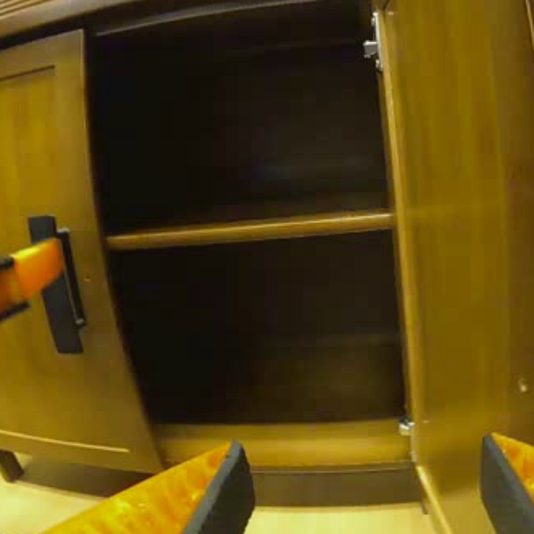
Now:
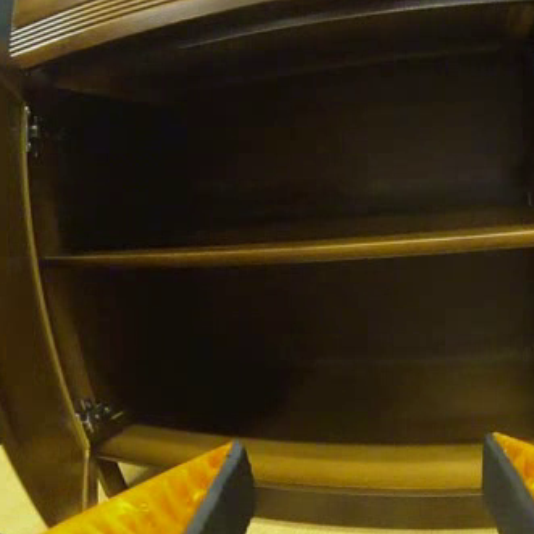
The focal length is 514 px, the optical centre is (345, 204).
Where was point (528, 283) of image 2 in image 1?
[390, 267]
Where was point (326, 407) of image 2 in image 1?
[197, 390]
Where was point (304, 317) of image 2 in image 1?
[177, 303]
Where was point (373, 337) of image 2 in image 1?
[244, 322]
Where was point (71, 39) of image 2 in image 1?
out of view
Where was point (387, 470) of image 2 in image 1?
[248, 448]
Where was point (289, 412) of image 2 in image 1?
[162, 395]
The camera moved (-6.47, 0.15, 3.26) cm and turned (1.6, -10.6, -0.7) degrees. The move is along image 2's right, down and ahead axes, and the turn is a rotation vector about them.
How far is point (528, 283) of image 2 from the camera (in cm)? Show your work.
In image 1: (390, 267)
Lens distortion: too large to triangulate
Depth ≈ 77.2 cm
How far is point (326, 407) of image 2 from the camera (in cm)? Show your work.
In image 1: (197, 390)
Lens distortion: too large to triangulate
Depth ≈ 68.3 cm
